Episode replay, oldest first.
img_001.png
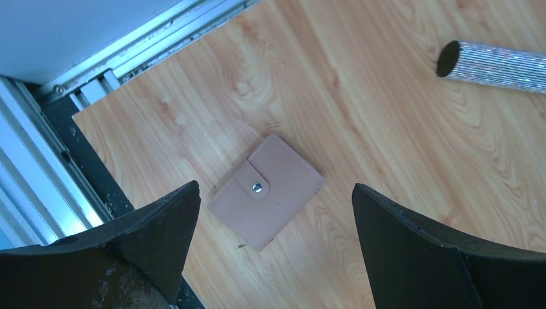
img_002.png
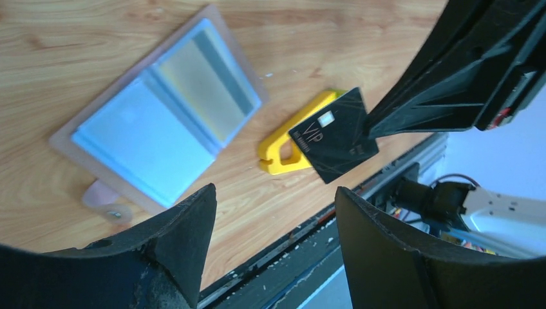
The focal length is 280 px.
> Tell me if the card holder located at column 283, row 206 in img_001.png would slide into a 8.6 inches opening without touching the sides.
Yes.
